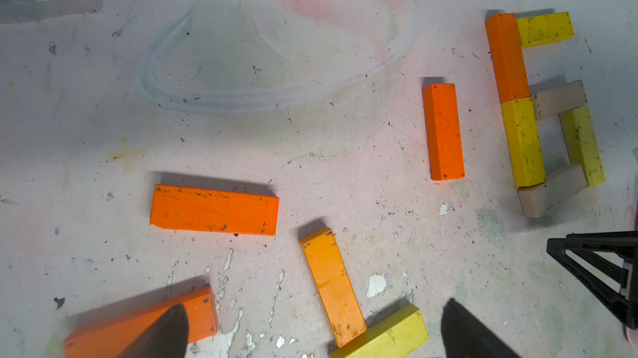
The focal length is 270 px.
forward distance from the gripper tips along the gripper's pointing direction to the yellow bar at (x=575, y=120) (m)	0.239
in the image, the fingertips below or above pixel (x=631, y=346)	above
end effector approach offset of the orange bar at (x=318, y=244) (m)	0.104
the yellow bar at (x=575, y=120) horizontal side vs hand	right
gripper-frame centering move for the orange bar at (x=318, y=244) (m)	right: 0.003; down: 0.076
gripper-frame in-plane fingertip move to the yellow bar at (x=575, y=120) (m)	right: 0.308; down: 0.026
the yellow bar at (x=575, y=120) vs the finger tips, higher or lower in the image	higher
